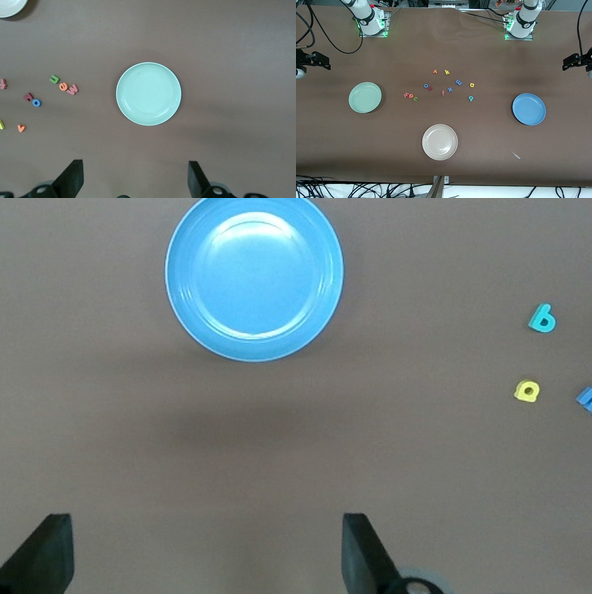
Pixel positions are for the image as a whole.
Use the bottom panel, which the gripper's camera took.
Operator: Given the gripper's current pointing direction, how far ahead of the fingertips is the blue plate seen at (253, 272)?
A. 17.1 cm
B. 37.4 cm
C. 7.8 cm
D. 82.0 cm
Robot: B
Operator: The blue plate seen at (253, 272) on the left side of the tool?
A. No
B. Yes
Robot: A
